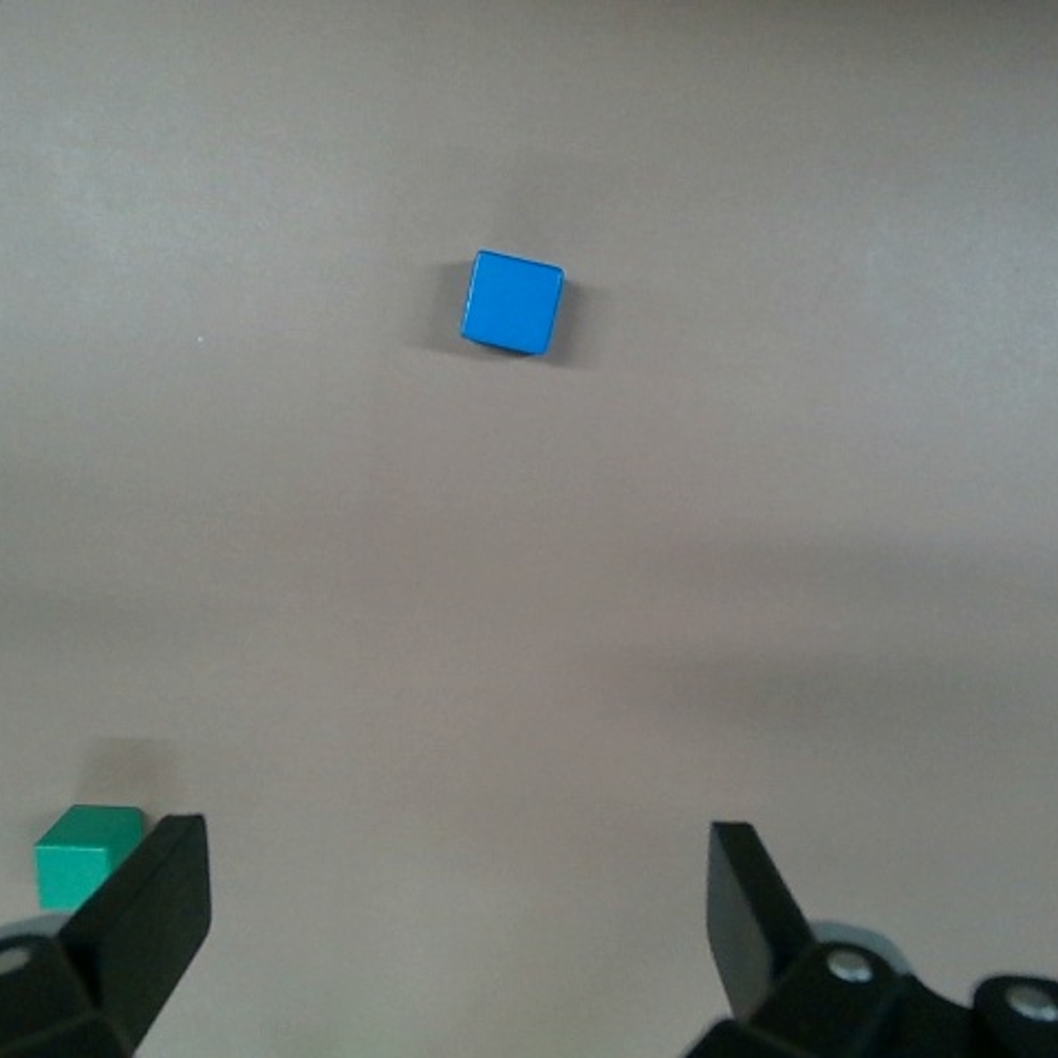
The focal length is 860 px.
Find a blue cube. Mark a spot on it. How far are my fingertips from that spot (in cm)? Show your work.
Where the fingertips would meet: at (467, 843), depth ≈ 16.4 cm
Blue cube: at (512, 303), depth ≈ 47.4 cm
Ahead = object depth - fingertip depth = 47.4 - 16.4 = 31.0 cm
Right of the fingertips ≈ 0.5 cm
Down from the fingertips ≈ -18.7 cm
Total distance = sqrt(ahead^2 + right^2 + down^2) = sqrt(31.0^2 + 0.5^2 + (-18.7)^2) = 36.2 cm
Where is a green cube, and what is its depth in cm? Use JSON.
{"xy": [87, 856], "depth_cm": 54.9}
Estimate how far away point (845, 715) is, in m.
0.584
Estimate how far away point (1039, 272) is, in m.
0.520
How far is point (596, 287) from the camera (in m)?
0.520
